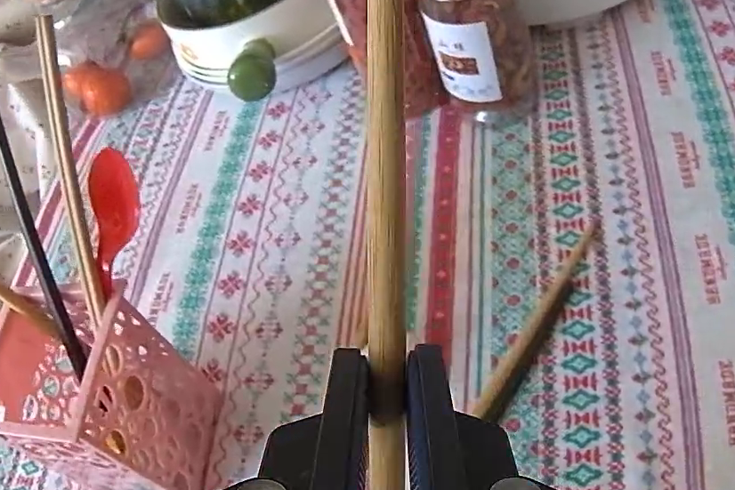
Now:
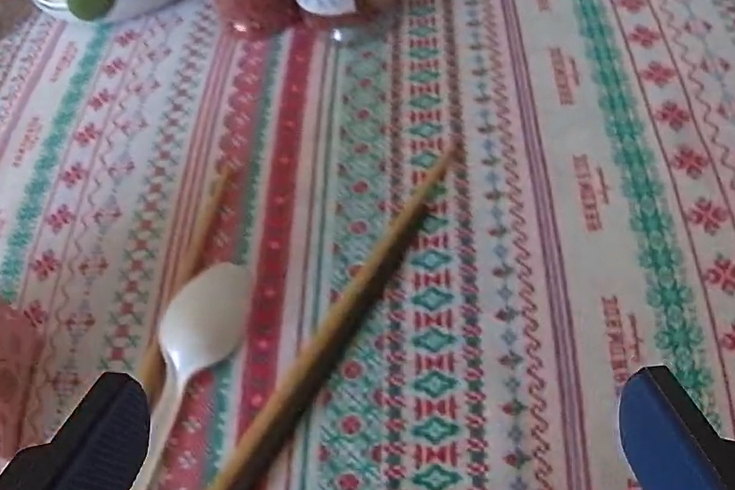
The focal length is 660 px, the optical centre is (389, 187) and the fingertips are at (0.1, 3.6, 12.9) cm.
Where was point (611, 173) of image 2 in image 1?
[728, 251]
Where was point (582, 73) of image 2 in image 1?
[701, 156]
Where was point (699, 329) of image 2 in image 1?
out of view
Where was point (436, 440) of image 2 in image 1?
[583, 484]
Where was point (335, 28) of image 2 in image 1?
[480, 110]
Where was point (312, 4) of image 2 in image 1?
[462, 92]
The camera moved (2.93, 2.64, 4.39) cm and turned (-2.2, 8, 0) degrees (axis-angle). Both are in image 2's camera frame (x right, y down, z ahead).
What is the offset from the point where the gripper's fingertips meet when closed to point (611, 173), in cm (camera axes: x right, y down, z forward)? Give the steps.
In image 1: (728, 251)
Lens distortion: too large to triangulate
Estimated depth ~ 27.3 cm
Right of the camera ~ 9.6 cm
Down from the camera ~ -0.6 cm
From the fingertips = (right, down, depth) - fingertips = (9.6, -0.6, 27.3) - (0.1, 3.6, 12.9) = (9.5, -4.2, 14.4) cm
If I closed now, would that point be between the fingertips? no
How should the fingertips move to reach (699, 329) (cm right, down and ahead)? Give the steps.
In image 1: out of view, so can't triangulate
Estimated depth ~ 22.2 cm
Right of the camera ~ 11.5 cm
Down from the camera ~ 5.3 cm
From the fingertips = (right, down, depth) - fingertips = (11.5, 5.3, 22.2) - (0.1, 3.6, 12.9) = (11.4, 1.7, 9.3) cm
If I closed now, would that point be between the fingertips? no
